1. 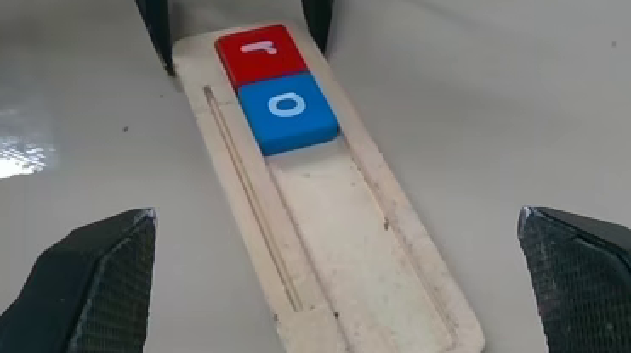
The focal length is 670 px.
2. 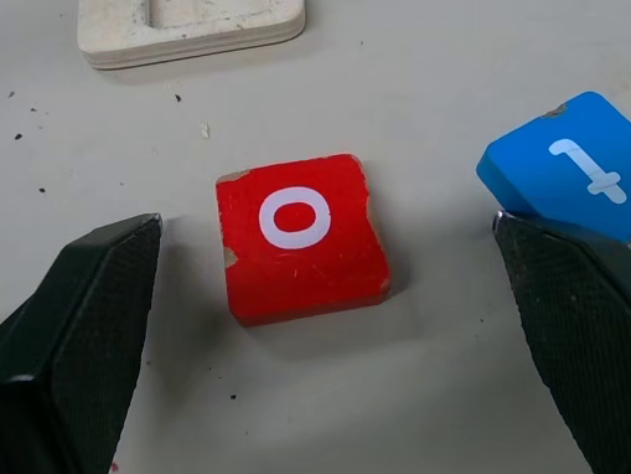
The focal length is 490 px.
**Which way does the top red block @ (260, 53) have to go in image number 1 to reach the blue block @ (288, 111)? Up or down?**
Down.

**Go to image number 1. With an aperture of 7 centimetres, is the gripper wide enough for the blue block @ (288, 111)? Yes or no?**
Yes.

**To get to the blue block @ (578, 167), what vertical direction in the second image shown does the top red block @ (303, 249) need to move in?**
Up.

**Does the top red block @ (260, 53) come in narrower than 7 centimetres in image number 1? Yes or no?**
Yes.

